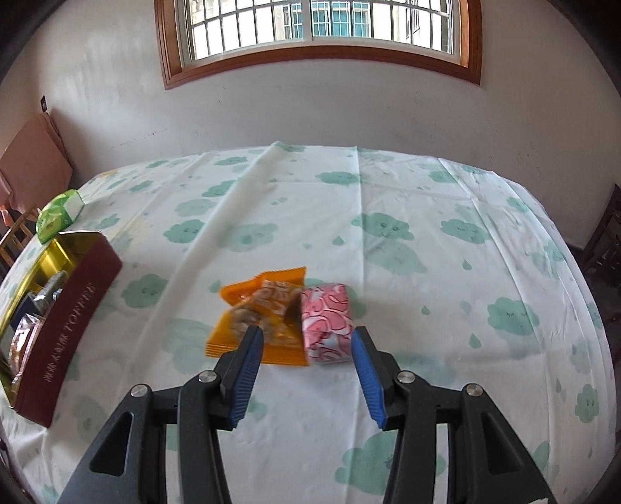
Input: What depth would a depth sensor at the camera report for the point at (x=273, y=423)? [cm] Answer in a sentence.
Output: From the viewpoint of this photo, the point at (x=273, y=423) is 12.4 cm away.
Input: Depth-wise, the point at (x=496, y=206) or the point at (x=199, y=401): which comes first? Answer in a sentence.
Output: In this photo, of the point at (x=496, y=206) and the point at (x=199, y=401), the one closer to the camera is the point at (x=199, y=401).
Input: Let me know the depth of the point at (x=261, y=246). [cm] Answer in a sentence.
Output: The distance from the camera to the point at (x=261, y=246) is 23.1 cm.
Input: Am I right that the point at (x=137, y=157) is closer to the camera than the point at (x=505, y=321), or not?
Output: Nope.
